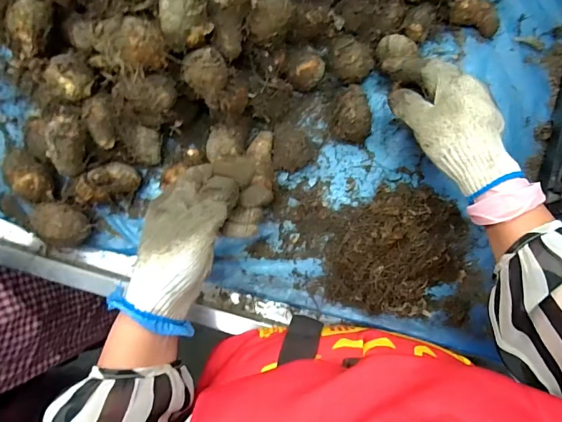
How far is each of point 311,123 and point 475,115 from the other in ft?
0.67

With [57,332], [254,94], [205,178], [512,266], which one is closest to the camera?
[512,266]

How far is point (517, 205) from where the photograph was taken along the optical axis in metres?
0.30

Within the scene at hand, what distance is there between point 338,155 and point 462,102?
0.17 m

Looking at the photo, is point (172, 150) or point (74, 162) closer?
point (74, 162)

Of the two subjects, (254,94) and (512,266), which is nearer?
(512,266)

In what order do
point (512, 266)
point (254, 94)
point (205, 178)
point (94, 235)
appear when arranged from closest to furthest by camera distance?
point (512, 266), point (205, 178), point (254, 94), point (94, 235)

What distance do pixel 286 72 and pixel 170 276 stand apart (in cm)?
24.9

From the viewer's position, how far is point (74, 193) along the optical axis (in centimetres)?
45.8

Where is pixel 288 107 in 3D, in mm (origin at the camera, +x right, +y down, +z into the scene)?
(12, -119, 467)

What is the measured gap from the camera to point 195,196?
1.210 feet

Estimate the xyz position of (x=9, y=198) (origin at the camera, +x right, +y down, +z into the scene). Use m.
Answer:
(-0.300, -0.015, 0.503)

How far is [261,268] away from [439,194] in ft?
0.73

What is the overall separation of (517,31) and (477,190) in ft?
0.91

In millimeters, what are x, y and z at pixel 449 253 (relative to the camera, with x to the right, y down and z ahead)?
(193, 48, 435)

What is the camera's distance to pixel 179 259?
13.67 inches

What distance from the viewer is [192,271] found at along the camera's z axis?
0.36 m

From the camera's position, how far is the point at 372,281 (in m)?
0.43

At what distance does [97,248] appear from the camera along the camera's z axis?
48.7 centimetres

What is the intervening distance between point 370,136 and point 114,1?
282 millimetres

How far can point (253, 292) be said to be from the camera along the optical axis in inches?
18.32

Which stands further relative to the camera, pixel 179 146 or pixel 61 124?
pixel 179 146

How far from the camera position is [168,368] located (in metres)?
0.36
